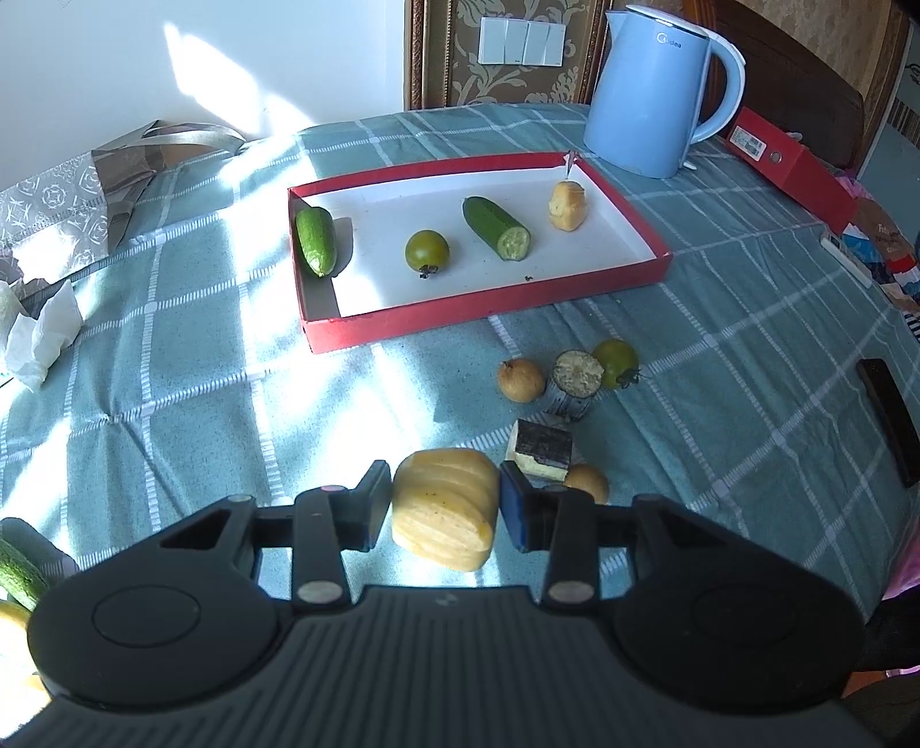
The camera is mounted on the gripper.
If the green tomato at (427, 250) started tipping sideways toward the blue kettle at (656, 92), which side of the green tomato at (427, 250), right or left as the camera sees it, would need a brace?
right
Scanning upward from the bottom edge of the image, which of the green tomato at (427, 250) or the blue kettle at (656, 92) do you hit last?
the blue kettle
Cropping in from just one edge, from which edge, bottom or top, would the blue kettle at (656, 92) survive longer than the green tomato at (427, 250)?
bottom
